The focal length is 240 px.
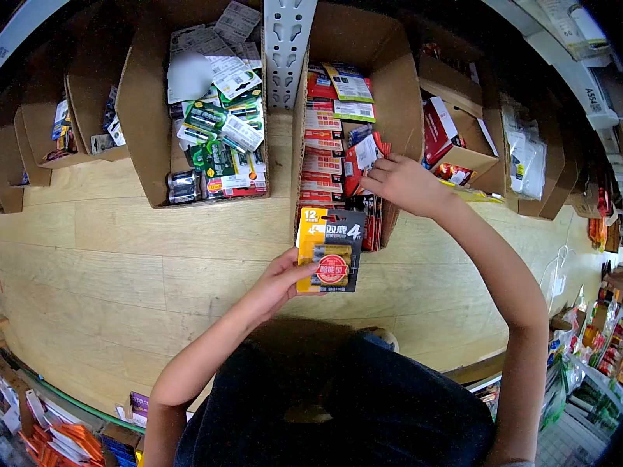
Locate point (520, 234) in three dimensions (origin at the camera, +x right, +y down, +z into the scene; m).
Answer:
(0.714, -0.007, 0.584)

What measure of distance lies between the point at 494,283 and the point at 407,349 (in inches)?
15.93

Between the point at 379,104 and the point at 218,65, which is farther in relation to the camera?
the point at 379,104

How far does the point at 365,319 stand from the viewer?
0.51m

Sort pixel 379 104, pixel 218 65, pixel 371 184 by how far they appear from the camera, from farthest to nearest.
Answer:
pixel 379 104, pixel 218 65, pixel 371 184

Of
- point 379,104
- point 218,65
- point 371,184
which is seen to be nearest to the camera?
point 371,184

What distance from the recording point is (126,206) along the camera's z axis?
413mm

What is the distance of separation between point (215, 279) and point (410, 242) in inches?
16.74

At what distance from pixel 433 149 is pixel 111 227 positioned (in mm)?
724

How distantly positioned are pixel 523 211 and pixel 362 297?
0.67m

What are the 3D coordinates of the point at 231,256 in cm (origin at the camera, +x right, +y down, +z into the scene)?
(-15.7, 4.5, 45.3)

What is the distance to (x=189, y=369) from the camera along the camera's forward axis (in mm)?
240

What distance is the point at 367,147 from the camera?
0.39 metres

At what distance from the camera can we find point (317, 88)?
41.0 centimetres

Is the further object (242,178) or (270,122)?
(270,122)

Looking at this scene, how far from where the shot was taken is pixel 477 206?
0.55 meters

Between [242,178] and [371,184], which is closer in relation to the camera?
[371,184]

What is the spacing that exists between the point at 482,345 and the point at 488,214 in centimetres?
43.3

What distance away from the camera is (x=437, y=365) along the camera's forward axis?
0.57 meters

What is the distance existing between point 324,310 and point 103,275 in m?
0.54

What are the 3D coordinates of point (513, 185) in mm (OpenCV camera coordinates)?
(515, -127, 436)

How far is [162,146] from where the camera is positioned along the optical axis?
37.3 centimetres

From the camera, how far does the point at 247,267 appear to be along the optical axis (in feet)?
1.50
